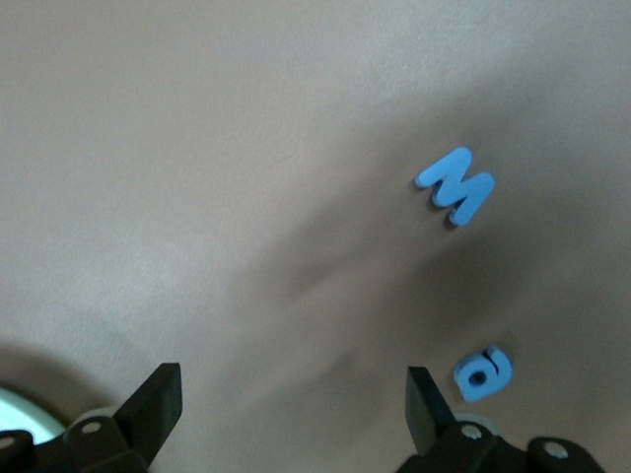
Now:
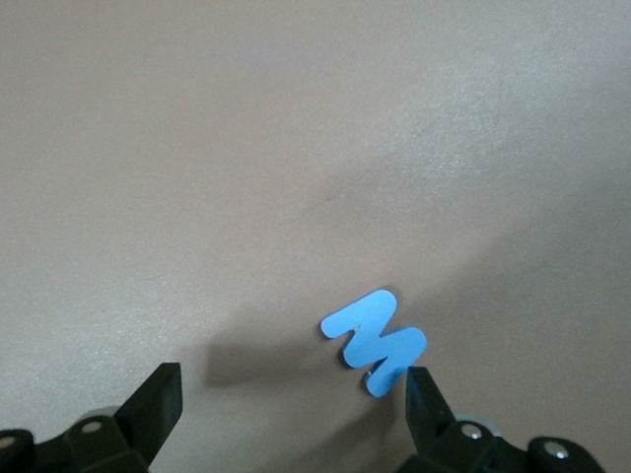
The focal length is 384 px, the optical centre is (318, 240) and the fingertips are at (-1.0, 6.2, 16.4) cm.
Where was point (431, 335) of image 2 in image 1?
[497, 177]
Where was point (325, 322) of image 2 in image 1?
[419, 178]
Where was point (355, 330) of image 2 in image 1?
[443, 179]
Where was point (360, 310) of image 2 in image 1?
[445, 164]
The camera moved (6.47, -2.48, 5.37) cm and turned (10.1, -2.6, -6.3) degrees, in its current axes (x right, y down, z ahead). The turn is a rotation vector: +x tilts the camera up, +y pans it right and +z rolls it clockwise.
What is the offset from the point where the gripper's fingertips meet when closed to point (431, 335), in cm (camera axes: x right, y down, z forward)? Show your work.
Same point in image 1: (497, 177)
Lens distortion: small
Without the rotation = (497, 177) rotated by (-10.1, 2.6, 6.3) degrees = (519, 266)
Parallax in x = 519 - 431 = 88 px
Pixels from centre = 519 - 318 = 201 px
Depth = (focal length × move right - pixels from centre × move ahead) / parallax = (384 × 6.47 - 201 × 5.37) / 88 = (2484.48 - 1079.37) / 88 = 1405.11 / 88 = 16.0 cm
Right of the camera = (x - centre x) × depth / focal length = (431 - 318) × 16.0 / 384 = 4.7 cm
Down from the camera = (y - centre y) × depth / focal length = (335 - 240) × 16.0 / 384 = 4.0 cm
From the fingertips = (right, down, depth) - fingertips = (4.7, 4.0, 16.0) - (-1.0, 6.2, 16.4) = (5.7, -2.2, -0.4) cm
Is that point where the fingertips would close? no
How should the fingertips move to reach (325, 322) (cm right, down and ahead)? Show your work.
Same point in image 1: (419, 178)
Lens distortion: small
Without the rotation = (419, 178) rotated by (-10.1, 2.6, 6.3) degrees = (439, 258)
Parallax in x = 439 - 325 = 114 px
Pixels from centre = 439 - 318 = 121 px
Depth = (focal length × move right - pixels from centre × move ahead) / parallax = (384 × 6.47 - 121 × 5.37) / 114 = (2484.48 - 649.77) / 114 = 1834.71 / 114 = 16.1 cm
Right of the camera = (x - centre x) × depth / focal length = (325 - 318) × 16.1 / 384 = 0.3 cm
Down from the camera = (y - centre y) × depth / focal length = (322 - 240) × 16.1 / 384 = 3.4 cm
From the fingertips = (right, down, depth) - fingertips = (0.3, 3.4, 16.1) - (-1.0, 6.2, 16.4) = (1.3, -2.8, -0.3) cm
Is that point where the fingertips would close? no
